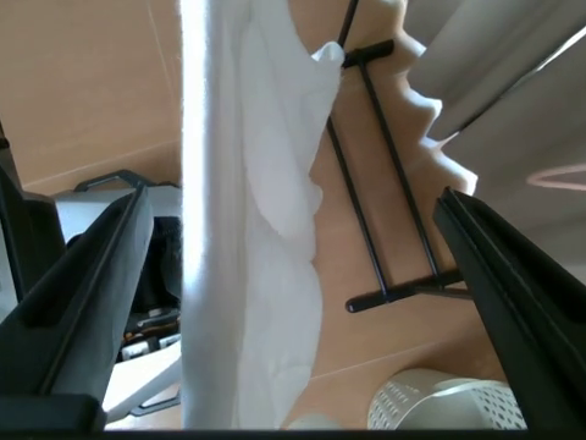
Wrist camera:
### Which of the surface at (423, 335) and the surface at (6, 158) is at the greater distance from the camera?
surface at (423, 335)

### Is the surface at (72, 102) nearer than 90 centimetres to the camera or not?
no

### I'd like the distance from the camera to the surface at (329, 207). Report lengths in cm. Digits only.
118.1

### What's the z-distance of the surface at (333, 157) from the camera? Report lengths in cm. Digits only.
119.2

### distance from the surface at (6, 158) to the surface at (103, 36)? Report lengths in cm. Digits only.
101.6

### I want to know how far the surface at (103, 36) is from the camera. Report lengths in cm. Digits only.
115.4

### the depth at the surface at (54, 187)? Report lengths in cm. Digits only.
111.3

